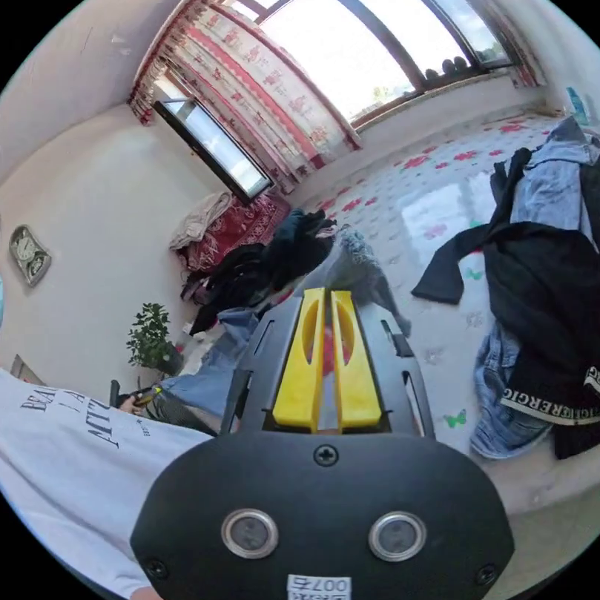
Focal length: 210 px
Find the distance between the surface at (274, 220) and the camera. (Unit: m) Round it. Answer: About 2.1 m.
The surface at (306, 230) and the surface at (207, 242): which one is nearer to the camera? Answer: The surface at (306, 230).
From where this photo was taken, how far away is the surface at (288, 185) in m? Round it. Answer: About 2.1 m.
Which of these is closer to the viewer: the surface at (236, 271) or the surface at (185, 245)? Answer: The surface at (236, 271).
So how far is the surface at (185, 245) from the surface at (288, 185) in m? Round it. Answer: About 1.2 m.
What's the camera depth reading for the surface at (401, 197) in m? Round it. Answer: About 1.0 m.
